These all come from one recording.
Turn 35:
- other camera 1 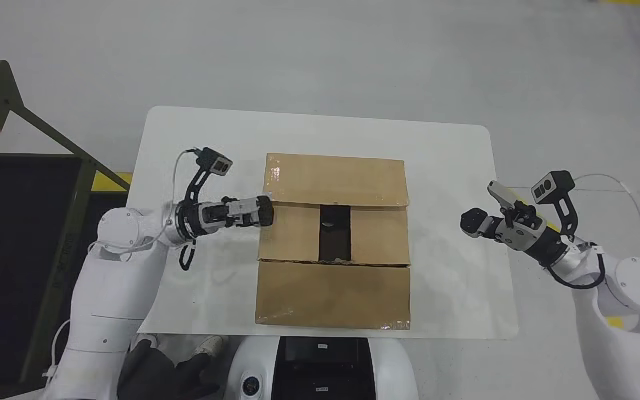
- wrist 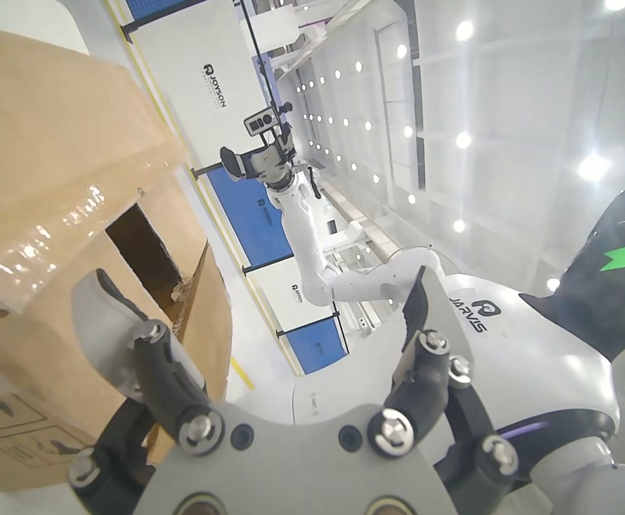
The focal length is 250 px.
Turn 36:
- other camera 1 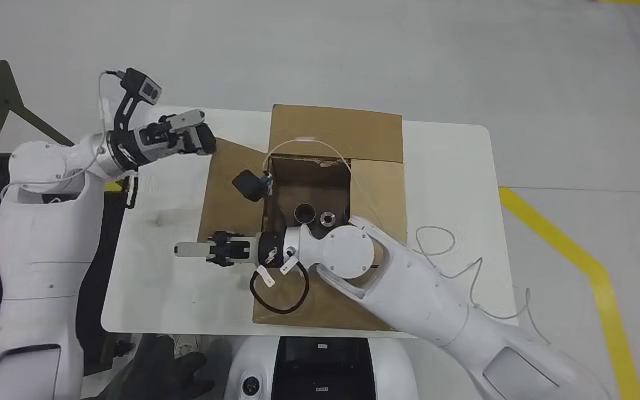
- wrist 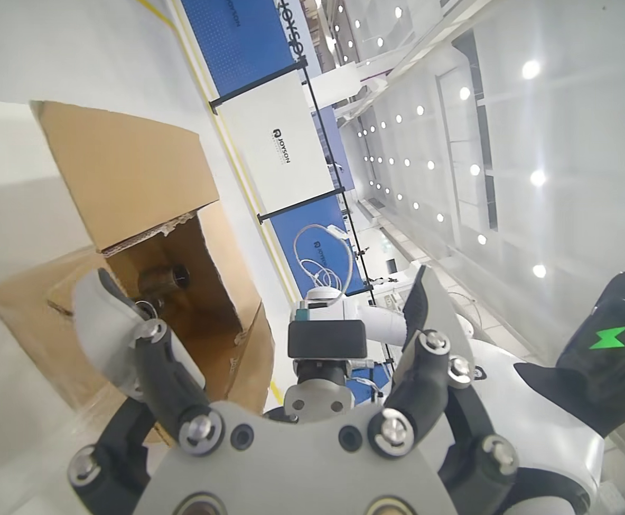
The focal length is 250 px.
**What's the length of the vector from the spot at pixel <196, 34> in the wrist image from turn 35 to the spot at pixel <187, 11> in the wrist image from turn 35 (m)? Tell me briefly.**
It's about 0.19m.

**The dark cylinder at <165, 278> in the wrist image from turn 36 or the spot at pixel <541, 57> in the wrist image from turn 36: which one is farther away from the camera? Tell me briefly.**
The spot at pixel <541, 57> in the wrist image from turn 36 is further away.

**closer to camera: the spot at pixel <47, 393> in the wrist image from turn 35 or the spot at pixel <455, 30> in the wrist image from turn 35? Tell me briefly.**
The spot at pixel <47, 393> in the wrist image from turn 35, I think.

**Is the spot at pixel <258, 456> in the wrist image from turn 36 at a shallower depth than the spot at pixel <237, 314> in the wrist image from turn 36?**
yep

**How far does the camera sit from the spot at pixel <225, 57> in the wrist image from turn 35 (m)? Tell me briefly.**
Approximately 2.34m.

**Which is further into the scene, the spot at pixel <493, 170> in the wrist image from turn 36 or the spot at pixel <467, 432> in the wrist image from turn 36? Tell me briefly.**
Looks like the spot at pixel <493, 170> in the wrist image from turn 36.

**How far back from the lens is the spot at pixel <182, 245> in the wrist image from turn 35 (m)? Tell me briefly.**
0.30m.

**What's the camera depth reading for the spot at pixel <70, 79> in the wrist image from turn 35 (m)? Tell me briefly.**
Depth: 0.16m.

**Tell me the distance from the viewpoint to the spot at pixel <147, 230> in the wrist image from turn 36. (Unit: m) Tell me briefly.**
It's roughly 0.26m from the lens.

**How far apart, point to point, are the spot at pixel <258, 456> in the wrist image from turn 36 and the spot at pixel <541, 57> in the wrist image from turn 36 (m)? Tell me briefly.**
~5.28m

